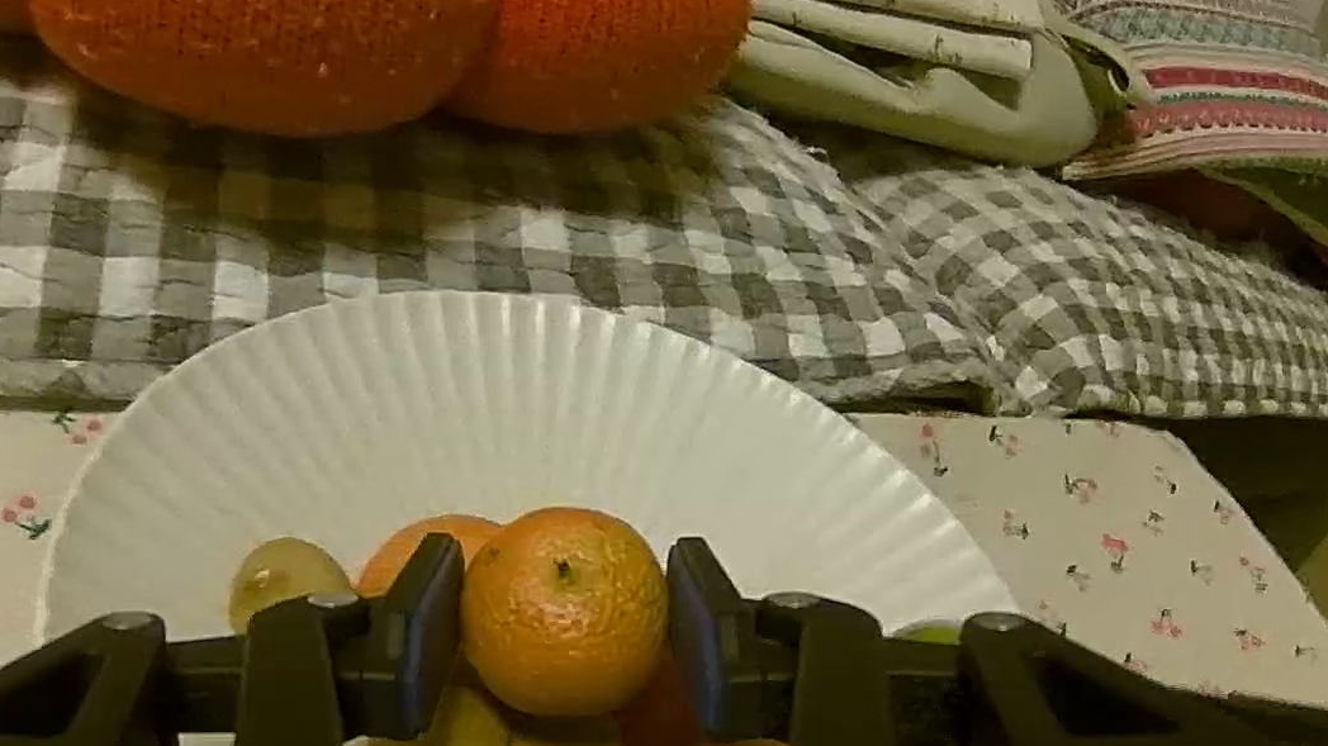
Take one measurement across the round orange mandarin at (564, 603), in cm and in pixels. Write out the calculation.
Actual size ≈ 3.5 cm
Edge pixels: (564, 507), (564, 720)
Apparent size = 720 − 507 = 213 px
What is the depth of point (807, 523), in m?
0.235
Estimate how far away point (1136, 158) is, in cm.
49.0
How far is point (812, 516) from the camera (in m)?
0.236
